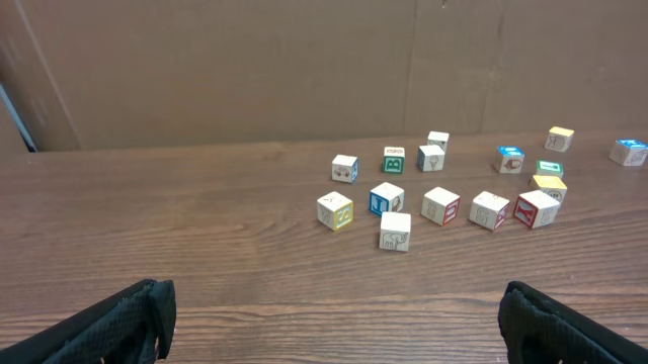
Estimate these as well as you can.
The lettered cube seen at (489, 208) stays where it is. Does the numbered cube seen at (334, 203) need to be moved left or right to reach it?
right
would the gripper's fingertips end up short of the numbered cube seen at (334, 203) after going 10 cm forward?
yes
